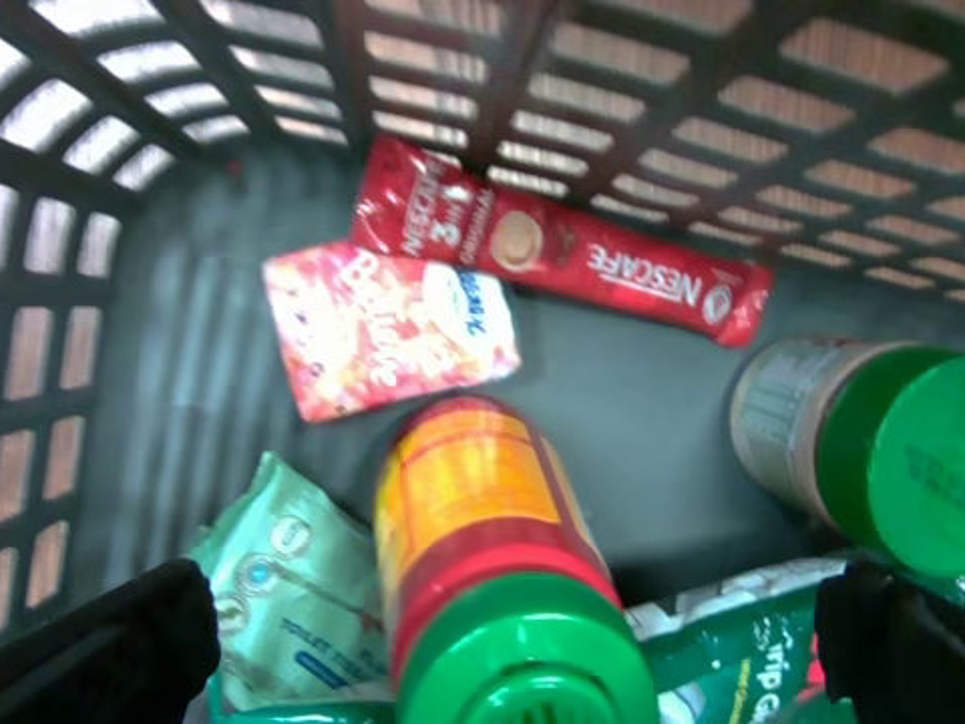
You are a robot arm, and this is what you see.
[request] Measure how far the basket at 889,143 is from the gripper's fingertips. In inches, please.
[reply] 4.7
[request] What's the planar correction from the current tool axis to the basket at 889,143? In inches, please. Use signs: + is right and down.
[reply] [3.1, -2.1]
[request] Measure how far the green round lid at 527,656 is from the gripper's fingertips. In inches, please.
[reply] 0.4
